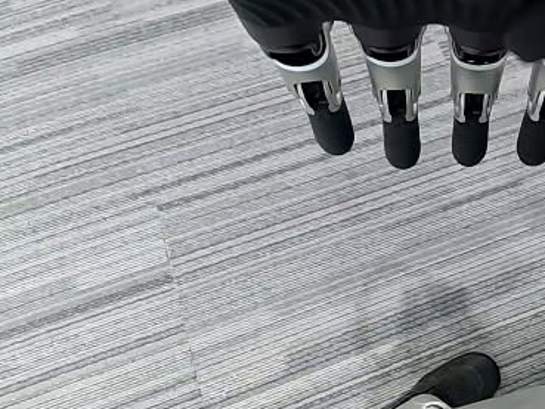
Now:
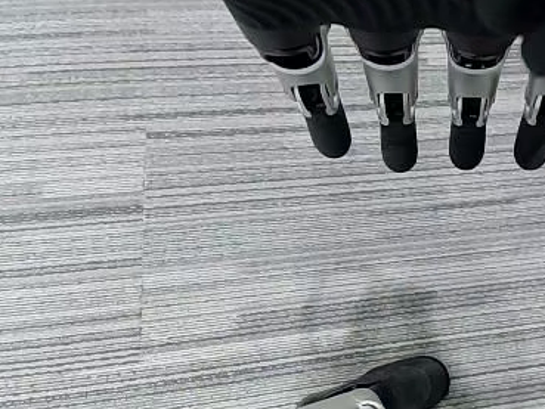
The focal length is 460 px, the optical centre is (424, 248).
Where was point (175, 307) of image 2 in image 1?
[225, 363]
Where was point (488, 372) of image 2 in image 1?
[533, 354]
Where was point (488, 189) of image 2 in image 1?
[490, 178]
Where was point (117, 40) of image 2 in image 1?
[107, 125]
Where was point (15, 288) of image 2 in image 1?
[75, 381]
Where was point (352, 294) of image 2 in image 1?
[386, 310]
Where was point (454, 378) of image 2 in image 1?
[502, 367]
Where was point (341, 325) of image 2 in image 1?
[384, 342]
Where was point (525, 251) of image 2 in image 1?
[541, 229]
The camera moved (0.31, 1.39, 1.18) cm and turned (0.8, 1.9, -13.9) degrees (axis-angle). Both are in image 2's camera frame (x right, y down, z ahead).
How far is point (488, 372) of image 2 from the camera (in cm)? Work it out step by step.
Match in image 1: (533, 354)
Lens distortion: small
Without the rotation = (533, 354) rotated by (-0.8, -1.9, 13.9) degrees = (488, 381)
Parallax in y = 381 - 372 = 9 px, too small to triangulate
Depth by eye ≈ 56.1 cm
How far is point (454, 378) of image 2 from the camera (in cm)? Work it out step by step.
Match in image 1: (502, 367)
Lens distortion: small
Without the rotation = (502, 367) rotated by (-0.8, -1.9, 13.9) degrees = (455, 387)
Parallax in y = 387 - 378 = 9 px, too small to triangulate
Depth by eye ≈ 55.5 cm
